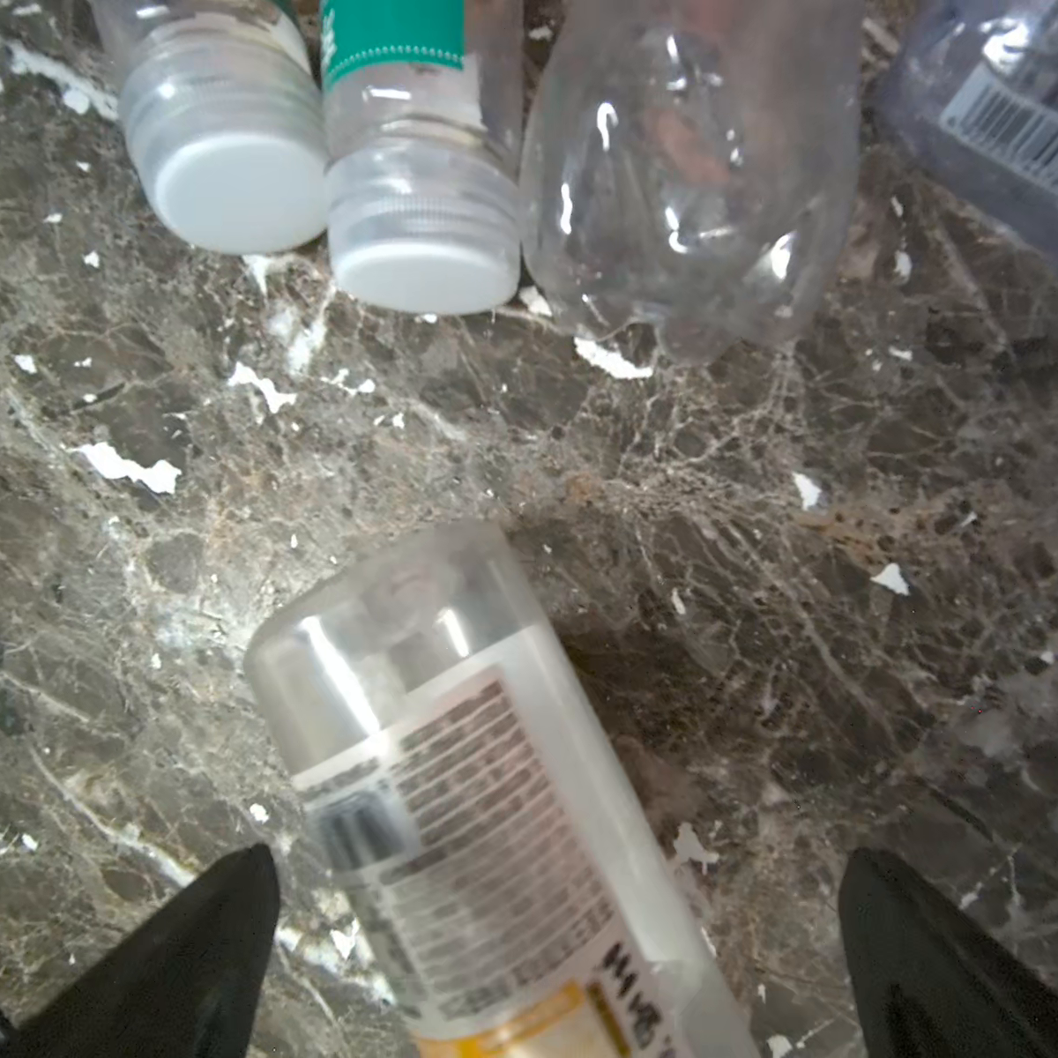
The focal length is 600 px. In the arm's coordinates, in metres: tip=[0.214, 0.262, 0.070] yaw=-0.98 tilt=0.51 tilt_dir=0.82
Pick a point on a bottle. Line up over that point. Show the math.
Bottle: pixel (422, 60)
Where the gripper would land: (574, 763)
Gap right in the picture: about -0.023 m
Gap up in the picture: about 0.133 m
Picture right, in the arm's axes = (cos(yaw), sin(yaw)) = (cos(-0.98), sin(-0.98)) = (0.557, -0.830)
Picture up, in the arm's axes = (-sin(yaw), cos(yaw)) = (0.830, 0.557)
Move = gap right * picture right + gap up * picture up = -0.023 * (0.557, -0.830) + 0.133 * (0.830, 0.557) = (0.098, 0.093) m
New position = tip + move = (0.214, 0.262) + (0.098, 0.093) = (0.312, 0.355) m
Length of the move = sqrt(0.098^2 + 0.093^2) = 0.135 m
Lined up already (within 0.02 m)? 0.135 >= 0.02, so no
